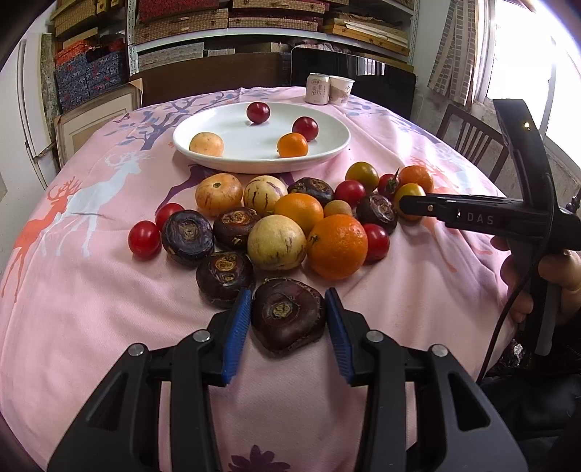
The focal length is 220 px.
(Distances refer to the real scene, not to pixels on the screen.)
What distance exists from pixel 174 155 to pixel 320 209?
24.1cm

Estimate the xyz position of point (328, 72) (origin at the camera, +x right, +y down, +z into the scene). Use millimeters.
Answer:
(241, -987, 1033)

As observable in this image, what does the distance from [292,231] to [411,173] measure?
6.91 inches

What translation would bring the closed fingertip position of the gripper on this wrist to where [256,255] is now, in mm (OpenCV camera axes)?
(-19, -25, 6)

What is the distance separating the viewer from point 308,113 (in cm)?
35.8

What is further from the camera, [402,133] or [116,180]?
[402,133]

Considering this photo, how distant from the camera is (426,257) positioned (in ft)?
0.548

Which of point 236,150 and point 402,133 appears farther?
point 402,133

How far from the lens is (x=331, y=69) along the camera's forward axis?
3.356ft

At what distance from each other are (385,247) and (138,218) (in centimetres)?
23.0

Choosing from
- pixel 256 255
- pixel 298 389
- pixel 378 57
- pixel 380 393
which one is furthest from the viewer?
pixel 378 57

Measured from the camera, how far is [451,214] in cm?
12.8

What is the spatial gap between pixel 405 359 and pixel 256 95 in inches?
27.06

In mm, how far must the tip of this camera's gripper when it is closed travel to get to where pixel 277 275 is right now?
26

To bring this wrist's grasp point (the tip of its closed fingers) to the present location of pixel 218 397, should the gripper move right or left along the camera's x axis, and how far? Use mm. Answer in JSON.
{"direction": "left", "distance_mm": 35}

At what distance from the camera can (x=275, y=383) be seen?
0.099m

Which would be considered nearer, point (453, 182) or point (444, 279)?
point (444, 279)

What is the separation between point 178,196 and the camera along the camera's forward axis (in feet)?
0.715

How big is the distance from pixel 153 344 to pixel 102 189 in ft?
0.767

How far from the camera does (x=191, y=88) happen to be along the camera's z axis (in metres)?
0.954

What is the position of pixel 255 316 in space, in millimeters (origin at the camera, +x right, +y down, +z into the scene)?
(-17, 40, 112)

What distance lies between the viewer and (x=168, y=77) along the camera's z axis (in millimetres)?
863

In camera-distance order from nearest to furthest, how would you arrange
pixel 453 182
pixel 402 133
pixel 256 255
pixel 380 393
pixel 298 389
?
pixel 380 393, pixel 298 389, pixel 256 255, pixel 453 182, pixel 402 133

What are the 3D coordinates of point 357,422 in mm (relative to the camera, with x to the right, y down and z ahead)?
(36, 94, 81)

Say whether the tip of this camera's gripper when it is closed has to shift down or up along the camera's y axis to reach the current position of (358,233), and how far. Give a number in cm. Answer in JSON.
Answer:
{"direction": "up", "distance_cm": 3.9}

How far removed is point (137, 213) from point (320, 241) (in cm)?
18.8

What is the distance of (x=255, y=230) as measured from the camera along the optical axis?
0.462 ft
